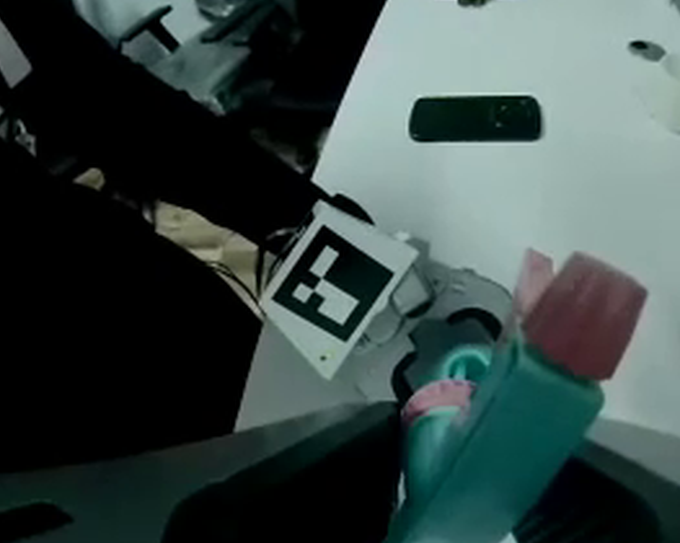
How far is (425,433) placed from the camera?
9.7 cm

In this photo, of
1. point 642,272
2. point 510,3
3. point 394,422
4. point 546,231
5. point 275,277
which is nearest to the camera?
point 394,422

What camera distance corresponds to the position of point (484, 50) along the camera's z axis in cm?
52.6

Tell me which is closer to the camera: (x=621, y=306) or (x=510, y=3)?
(x=621, y=306)

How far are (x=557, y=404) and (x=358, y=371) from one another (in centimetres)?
29.9

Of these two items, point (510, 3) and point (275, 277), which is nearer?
point (275, 277)

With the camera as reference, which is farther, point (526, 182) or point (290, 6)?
point (290, 6)

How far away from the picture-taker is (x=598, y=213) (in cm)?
34.2

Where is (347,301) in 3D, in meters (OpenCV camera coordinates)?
(0.004, 0.017, 0.227)

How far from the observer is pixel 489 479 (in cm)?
7.1

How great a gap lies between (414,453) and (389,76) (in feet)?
1.884

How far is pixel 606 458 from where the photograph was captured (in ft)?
0.195

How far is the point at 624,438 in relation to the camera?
0.063 m

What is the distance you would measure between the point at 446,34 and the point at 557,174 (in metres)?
0.358

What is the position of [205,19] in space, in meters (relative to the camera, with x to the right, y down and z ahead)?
(-0.641, -1.057, 1.549)

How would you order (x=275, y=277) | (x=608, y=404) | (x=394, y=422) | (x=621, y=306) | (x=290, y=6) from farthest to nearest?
(x=290, y=6) → (x=608, y=404) → (x=275, y=277) → (x=394, y=422) → (x=621, y=306)

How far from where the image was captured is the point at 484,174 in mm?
412

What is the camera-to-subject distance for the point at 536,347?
0.058m

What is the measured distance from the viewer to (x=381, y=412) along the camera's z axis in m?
0.099

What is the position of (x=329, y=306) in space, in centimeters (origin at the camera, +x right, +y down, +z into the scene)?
(-0.6, 2.0, 22.8)

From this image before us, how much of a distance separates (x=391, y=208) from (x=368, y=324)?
22.4 cm

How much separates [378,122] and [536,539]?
1.648ft

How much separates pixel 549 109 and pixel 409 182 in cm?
21.3
